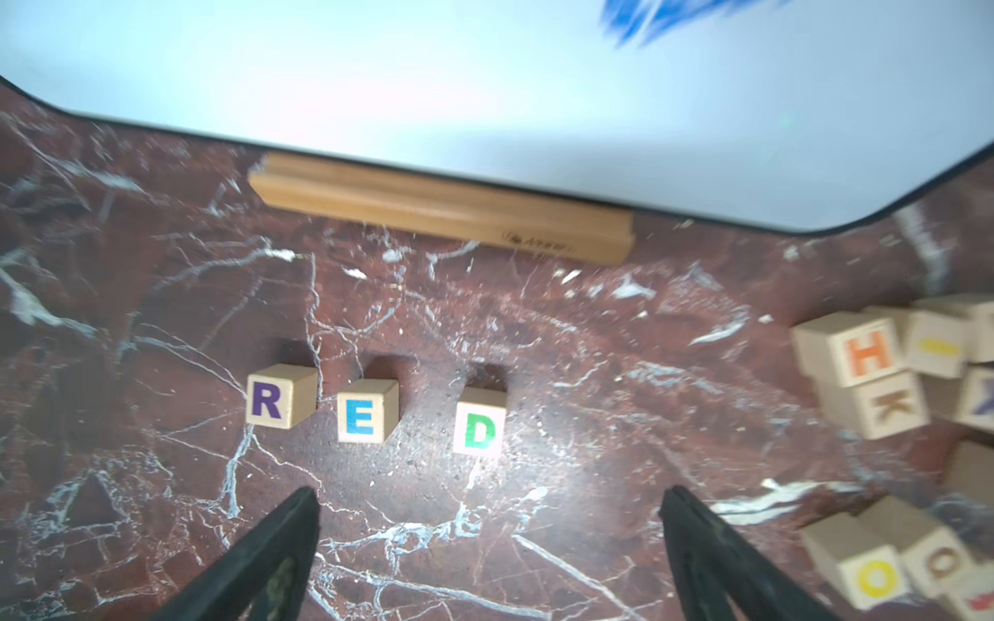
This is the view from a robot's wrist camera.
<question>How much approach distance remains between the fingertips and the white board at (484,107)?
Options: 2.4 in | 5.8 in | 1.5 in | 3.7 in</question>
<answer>3.7 in</answer>
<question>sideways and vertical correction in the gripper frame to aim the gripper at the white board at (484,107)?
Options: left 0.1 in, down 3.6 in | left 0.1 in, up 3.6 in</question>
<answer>left 0.1 in, up 3.6 in</answer>
